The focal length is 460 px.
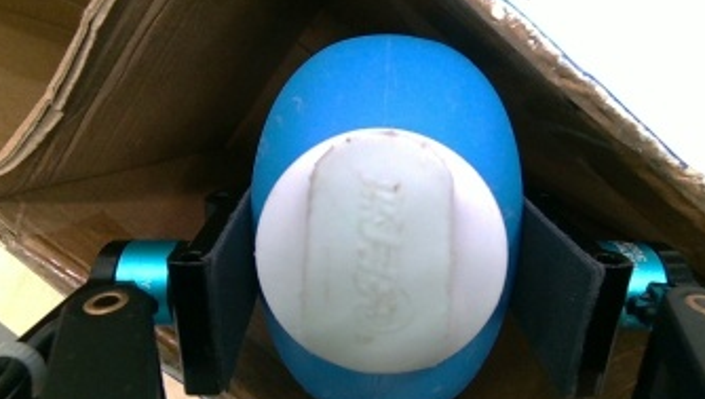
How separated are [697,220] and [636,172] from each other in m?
0.014

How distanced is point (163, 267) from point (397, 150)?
0.144 feet

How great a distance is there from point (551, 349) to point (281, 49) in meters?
0.186

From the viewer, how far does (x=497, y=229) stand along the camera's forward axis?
0.247 feet

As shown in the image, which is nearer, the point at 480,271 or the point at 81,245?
the point at 480,271

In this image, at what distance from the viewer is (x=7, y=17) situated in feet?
0.600

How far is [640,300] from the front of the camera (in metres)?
0.079

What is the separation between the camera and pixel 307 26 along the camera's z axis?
9.27 inches

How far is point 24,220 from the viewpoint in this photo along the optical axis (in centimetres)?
9.7

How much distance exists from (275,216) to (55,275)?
54mm

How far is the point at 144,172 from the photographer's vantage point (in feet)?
0.512

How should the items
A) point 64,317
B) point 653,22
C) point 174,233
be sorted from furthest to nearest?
point 653,22 → point 174,233 → point 64,317

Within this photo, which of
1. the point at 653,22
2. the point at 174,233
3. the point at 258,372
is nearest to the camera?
the point at 258,372

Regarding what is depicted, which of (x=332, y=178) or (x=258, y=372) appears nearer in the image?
(x=332, y=178)

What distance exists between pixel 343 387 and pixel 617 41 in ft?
0.741

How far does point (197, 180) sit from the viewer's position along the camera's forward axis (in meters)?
0.185

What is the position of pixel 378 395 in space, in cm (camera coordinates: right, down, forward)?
(0.5, 3.7, 8.7)

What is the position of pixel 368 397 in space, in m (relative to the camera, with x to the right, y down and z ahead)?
(0.003, 0.038, 0.087)

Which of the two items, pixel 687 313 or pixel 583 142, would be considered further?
pixel 583 142

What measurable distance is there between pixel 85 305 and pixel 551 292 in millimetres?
79

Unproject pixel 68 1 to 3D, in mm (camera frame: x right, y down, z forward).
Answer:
(-136, -95, 215)

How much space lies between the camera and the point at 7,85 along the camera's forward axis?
143 mm

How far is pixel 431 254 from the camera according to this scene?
2.93 inches
